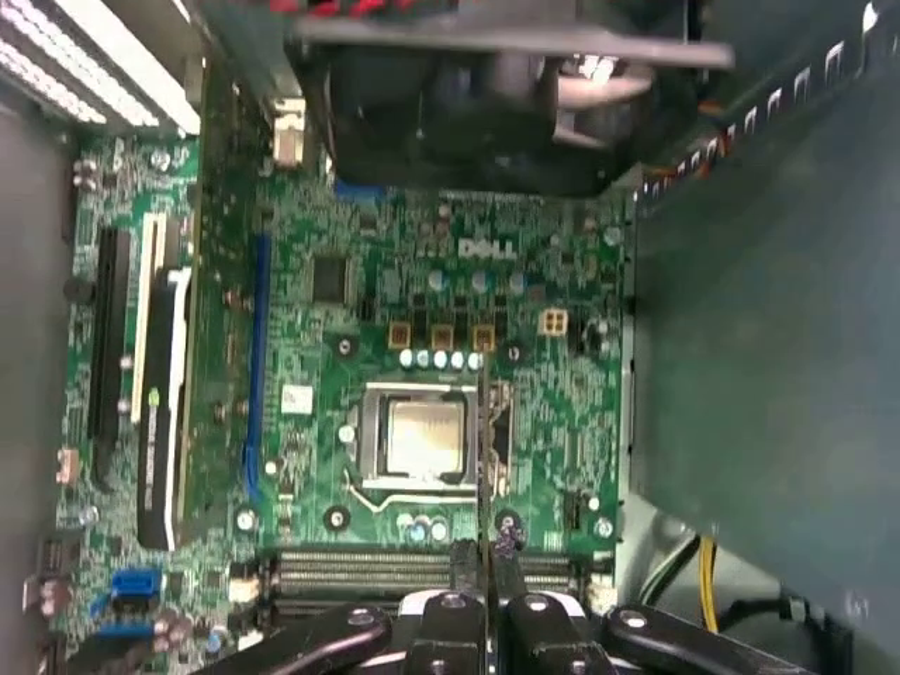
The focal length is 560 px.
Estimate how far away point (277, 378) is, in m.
0.243
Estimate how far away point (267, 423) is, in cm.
24.2
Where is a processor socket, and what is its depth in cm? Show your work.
Pixel: (419, 428)
Edge pixels: (359, 437), (477, 437)
Size in pixels = 477 − 359 = 118 px
Actual size ≈ 5.1 cm
Distance = focal length × actual size / size in pixels = 560 × 5.1 / 118 = 24.2 cm
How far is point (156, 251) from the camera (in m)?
0.228
